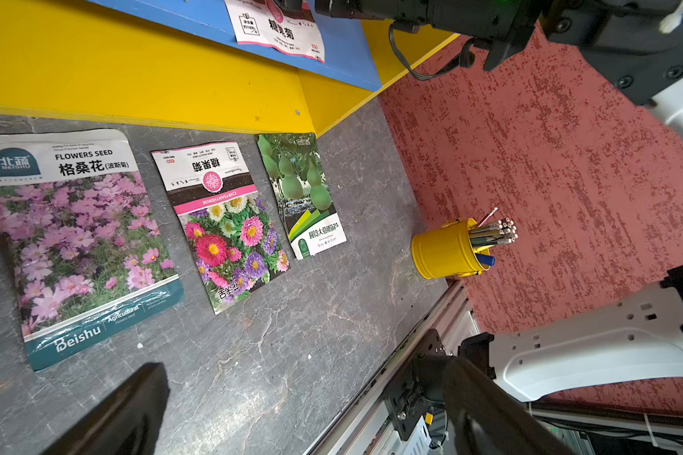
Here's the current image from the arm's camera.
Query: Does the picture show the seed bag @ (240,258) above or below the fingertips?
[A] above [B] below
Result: [A]
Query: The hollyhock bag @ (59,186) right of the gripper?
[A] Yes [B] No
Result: [B]
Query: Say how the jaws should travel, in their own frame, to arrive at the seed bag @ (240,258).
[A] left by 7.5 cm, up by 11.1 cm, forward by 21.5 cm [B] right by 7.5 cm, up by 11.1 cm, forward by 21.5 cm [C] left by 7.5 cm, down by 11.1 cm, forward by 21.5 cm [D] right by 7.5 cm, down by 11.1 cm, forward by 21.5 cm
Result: [C]
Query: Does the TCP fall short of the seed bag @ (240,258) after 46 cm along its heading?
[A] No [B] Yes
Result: [A]
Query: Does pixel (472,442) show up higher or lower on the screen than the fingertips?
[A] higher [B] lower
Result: [B]
